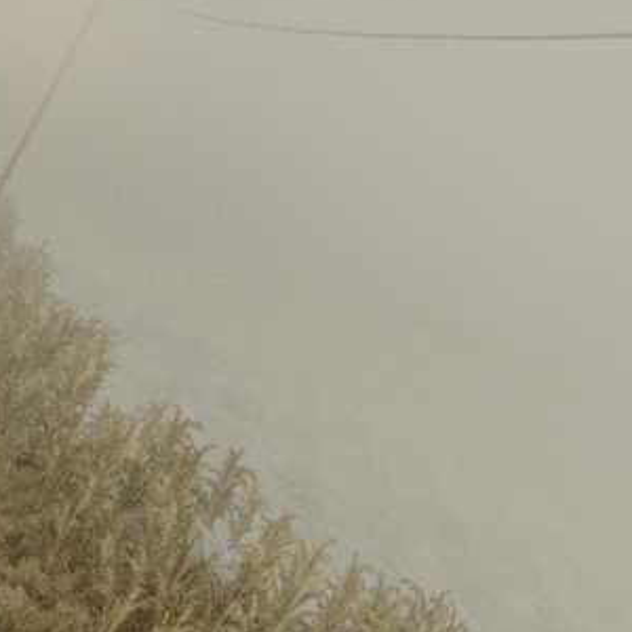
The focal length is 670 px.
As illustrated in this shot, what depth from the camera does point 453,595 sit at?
16591 millimetres

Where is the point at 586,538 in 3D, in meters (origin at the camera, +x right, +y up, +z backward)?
(10.10, -8.11, -26.43)

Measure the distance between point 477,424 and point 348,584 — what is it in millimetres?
27685

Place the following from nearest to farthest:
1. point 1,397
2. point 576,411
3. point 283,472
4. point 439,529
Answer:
point 1,397, point 283,472, point 439,529, point 576,411

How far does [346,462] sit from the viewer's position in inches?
863

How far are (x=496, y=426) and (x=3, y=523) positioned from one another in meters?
33.8

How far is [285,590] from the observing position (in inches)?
455

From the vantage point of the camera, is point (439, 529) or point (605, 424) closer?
point (439, 529)

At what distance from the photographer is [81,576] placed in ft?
34.5

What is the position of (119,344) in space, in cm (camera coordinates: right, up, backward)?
(-649, -82, -2243)

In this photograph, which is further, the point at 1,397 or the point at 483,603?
the point at 483,603

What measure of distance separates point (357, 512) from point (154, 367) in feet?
26.1

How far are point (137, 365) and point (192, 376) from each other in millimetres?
2134

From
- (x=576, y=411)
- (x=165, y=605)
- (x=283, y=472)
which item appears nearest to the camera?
(x=165, y=605)

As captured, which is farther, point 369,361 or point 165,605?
point 369,361

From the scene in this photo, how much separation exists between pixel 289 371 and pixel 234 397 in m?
7.08
